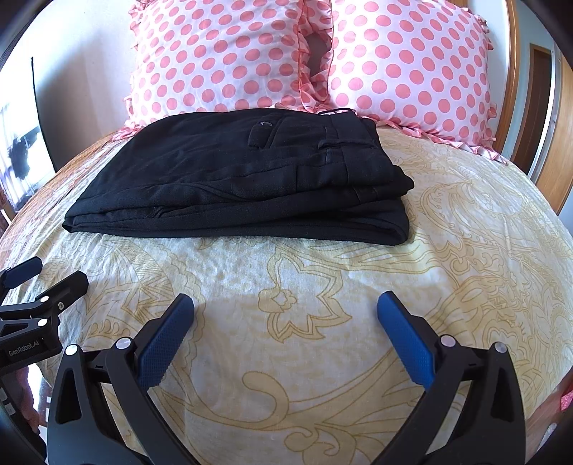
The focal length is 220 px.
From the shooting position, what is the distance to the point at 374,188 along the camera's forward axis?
0.442 feet

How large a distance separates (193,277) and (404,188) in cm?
15.2

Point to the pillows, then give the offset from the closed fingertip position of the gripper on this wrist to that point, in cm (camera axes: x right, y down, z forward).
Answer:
(273,53), offset (-2.4, -36.2, 17.4)

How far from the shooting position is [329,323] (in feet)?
0.334

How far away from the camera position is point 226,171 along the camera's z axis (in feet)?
0.519

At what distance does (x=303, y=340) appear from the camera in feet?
0.314

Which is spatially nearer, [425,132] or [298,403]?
[298,403]

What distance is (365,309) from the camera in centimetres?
10.6

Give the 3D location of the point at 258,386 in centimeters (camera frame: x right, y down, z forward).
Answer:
(-1.2, 6.7, 7.9)

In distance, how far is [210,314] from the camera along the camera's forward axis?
10.5cm

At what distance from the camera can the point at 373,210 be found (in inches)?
5.38

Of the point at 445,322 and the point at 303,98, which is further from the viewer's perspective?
the point at 303,98

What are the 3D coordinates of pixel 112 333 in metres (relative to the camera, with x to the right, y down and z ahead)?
(-0.098, 0.057, 0.086)

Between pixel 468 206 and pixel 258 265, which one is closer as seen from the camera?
pixel 258 265

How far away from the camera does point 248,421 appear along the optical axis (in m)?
0.067

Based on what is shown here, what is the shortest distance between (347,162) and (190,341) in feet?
0.463

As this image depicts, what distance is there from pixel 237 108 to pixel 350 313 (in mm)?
387

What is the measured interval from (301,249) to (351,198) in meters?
0.045
